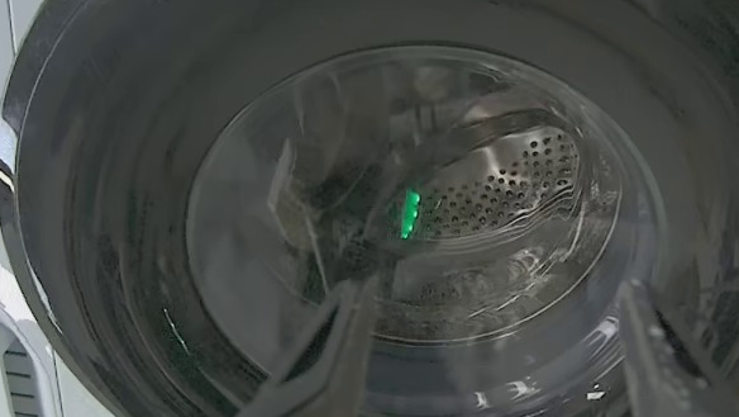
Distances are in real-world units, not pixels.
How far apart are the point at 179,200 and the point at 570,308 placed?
0.857 ft

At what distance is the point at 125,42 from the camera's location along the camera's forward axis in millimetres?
310

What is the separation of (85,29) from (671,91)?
0.27m

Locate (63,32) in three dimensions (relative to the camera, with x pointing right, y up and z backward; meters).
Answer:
(-0.135, 0.078, -0.315)

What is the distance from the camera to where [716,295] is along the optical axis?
34.9cm

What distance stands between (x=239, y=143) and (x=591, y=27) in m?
0.19

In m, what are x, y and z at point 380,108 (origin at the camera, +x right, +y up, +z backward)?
(0.006, 0.054, -0.352)

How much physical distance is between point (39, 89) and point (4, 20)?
66 millimetres

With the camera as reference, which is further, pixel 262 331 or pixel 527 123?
pixel 262 331

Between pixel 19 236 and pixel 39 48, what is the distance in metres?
0.11

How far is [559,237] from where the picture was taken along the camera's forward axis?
15.86 inches

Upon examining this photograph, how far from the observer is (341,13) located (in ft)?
1.00

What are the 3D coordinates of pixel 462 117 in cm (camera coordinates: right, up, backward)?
(5.1, 5.1, -35.2)

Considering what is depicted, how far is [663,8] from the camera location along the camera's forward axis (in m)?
0.27

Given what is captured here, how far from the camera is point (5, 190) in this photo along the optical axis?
0.36 meters

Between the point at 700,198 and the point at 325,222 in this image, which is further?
the point at 325,222

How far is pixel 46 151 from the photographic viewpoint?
347 mm

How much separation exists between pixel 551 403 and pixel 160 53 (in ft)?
1.12

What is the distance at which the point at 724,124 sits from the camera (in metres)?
0.30

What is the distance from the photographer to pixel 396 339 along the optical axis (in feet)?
1.55

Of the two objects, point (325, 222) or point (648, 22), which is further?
point (325, 222)
